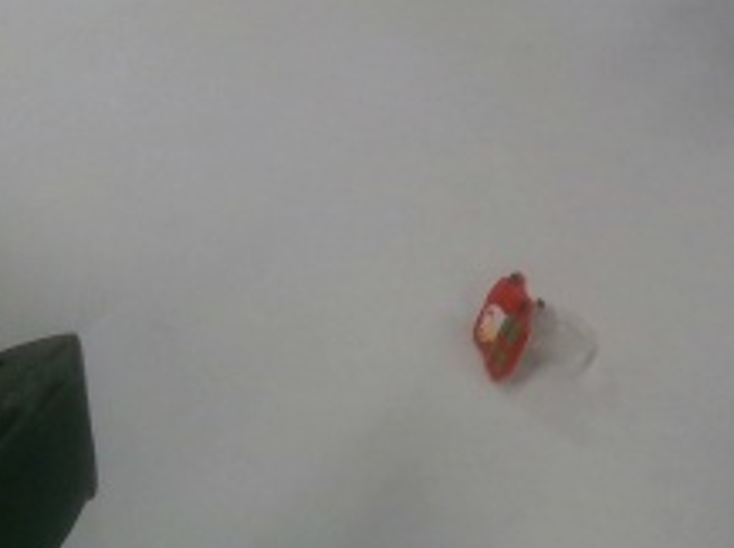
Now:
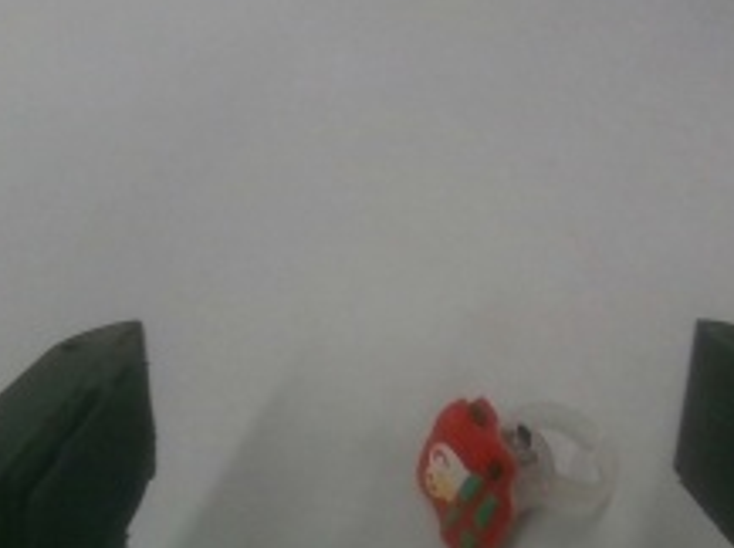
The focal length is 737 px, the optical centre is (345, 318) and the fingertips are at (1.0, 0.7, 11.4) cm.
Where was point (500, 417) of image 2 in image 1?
[527, 283]
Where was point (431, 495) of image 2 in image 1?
[480, 342]
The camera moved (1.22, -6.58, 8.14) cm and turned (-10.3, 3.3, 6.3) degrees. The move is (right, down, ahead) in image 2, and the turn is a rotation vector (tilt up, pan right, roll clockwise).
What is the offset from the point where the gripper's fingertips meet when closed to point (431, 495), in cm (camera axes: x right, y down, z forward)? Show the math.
In image 1: (480, 342)
Lens distortion: small
Without the rotation = (480, 342) rotated by (10.3, -3.3, -6.3) degrees = (432, 197)
Parallax in y = 197 − 495 = -298 px
Pixels from centre = 197 − 318 = -121 px
Depth = (focal length × move down − pixels from centre × move ahead) ÷ parallax = (737 × (-6.58) − (-121) × 8.14) ÷ (-298) = (-4849.46 − (-984.94)) ÷ (-298) = -3864.52 ÷ (-298) = 13.0 cm
Right of the camera = (x − centre x) × depth ÷ focal length = (431 − 345) × 13.0 ÷ 737 = 1.5 cm
Down from the camera = (y − centre y) × depth ÷ focal length = (495 − 318) × 13.0 ÷ 737 = 3.1 cm
From the fingertips = (right, down, depth) − fingertips = (1.5, 3.1, 13.0) − (1.0, 0.7, 11.4) = (0.5, 2.4, 1.6) cm
Between the fingers? no
